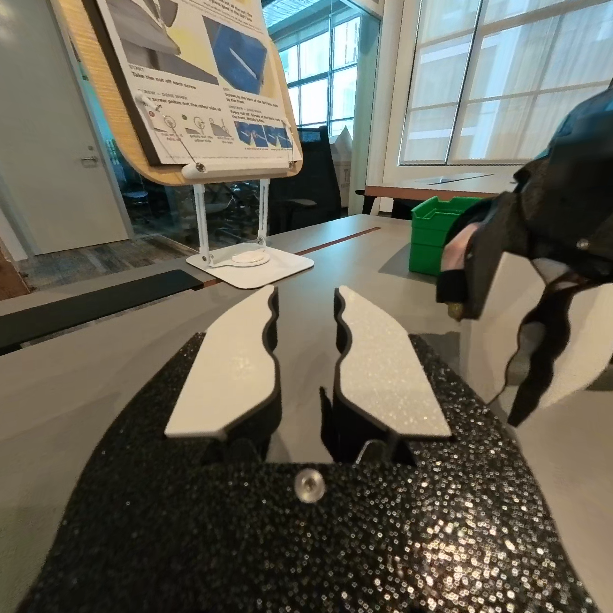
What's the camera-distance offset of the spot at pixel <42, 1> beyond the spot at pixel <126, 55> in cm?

198.6

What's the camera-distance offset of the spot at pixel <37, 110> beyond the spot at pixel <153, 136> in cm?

212.1

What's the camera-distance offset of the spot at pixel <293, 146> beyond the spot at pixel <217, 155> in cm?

12.2

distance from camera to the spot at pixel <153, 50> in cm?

31.2

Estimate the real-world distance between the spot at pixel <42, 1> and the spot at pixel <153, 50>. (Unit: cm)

376.6

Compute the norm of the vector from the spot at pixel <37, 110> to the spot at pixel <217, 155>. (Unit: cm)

356.5

